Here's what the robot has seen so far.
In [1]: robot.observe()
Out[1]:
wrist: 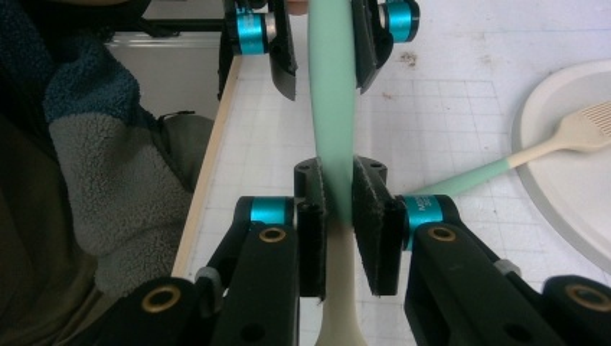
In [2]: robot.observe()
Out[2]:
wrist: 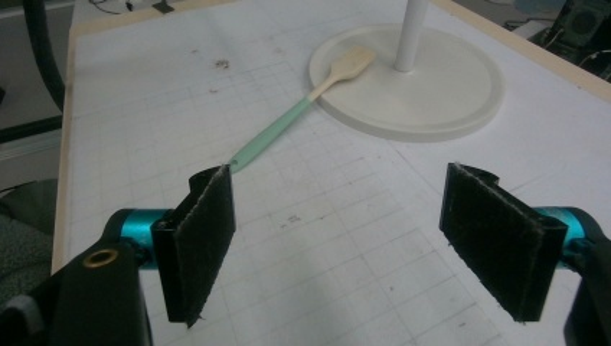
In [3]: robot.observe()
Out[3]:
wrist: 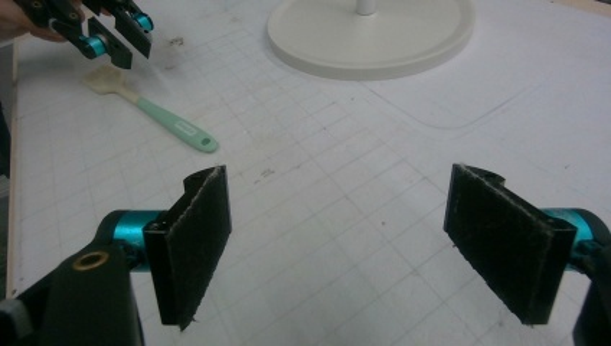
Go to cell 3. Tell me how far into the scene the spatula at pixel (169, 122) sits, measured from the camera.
It's 0.259m away.
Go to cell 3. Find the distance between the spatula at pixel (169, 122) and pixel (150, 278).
They're about 0.135m apart.
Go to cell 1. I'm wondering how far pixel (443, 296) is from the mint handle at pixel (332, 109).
About 0.060m.
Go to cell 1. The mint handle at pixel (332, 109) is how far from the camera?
0.096m.
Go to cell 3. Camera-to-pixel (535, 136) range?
Maybe 0.207m.
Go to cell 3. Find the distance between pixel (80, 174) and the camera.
Roughly 0.236m from the viewpoint.
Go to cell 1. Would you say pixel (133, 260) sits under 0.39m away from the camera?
yes
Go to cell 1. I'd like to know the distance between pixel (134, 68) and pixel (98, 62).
About 1.146m.
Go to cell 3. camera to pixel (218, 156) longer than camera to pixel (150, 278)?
yes
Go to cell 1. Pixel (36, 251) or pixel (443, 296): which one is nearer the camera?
Pixel (443, 296) is nearer.
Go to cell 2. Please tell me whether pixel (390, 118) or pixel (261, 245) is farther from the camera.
Pixel (390, 118) is farther.
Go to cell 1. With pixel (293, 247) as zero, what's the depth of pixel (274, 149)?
0.200m farther.
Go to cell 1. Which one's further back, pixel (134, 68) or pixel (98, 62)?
I'd go with pixel (134, 68).
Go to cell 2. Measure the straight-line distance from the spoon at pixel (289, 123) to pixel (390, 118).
0.095m or so.
